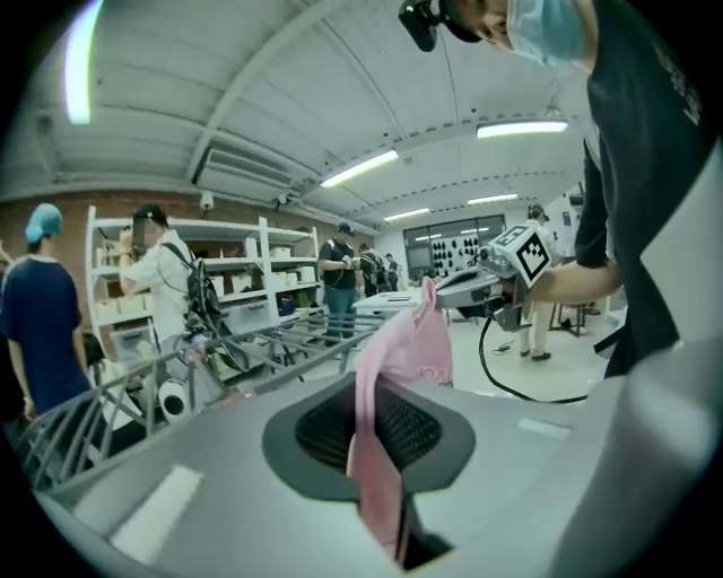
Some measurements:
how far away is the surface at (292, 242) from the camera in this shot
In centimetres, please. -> It's 301.3 cm away.
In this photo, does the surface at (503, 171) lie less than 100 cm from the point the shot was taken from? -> nope
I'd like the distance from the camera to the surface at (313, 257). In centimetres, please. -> It's roughly 278.1 cm from the lens.
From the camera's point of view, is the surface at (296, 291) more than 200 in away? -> nope
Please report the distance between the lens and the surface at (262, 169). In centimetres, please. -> It's roughly 184.3 cm from the lens.
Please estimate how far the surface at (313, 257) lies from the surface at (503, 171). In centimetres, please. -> 413.6 cm or so.
